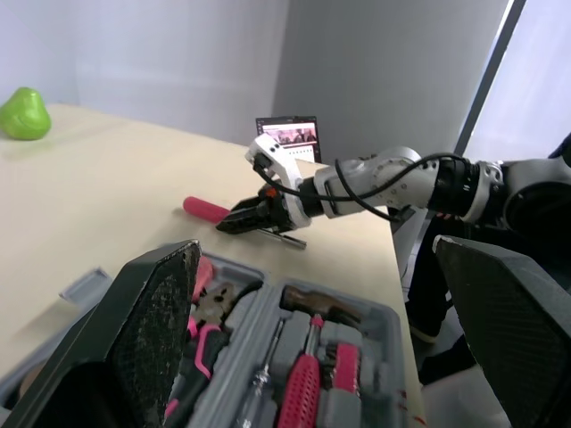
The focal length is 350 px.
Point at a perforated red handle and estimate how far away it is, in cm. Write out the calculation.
Pixel: (298, 414)
Edges: (285, 389), (318, 396)
Apparent span = √((318 - 285)² + (396 - 389)²) = 34 px
Real span ≈ 2.1 cm
Distance from the camera = focal length × real span / apparent span = 350 × 2.1 / 34 = 21.6 cm
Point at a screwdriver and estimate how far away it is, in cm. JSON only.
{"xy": [260, 391], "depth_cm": 22.8}
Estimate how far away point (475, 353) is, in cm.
8.4
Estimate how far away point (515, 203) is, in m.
0.318
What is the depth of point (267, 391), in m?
0.231
